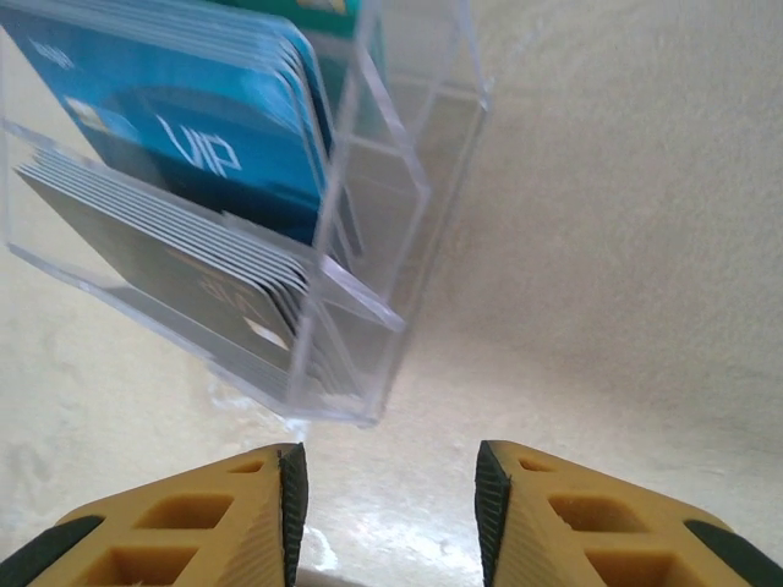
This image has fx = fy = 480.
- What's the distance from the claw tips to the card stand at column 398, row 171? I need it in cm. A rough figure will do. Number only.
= 8
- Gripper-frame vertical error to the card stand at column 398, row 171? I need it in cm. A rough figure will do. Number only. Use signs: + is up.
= 4
